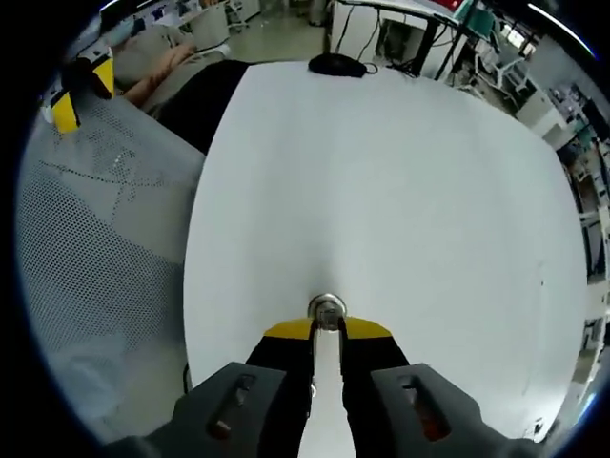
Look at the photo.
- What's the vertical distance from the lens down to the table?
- ~20.9cm
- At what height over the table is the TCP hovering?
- ~7.1cm
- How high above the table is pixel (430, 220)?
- ~0.0cm
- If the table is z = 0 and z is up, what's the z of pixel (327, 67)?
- ~1.6cm
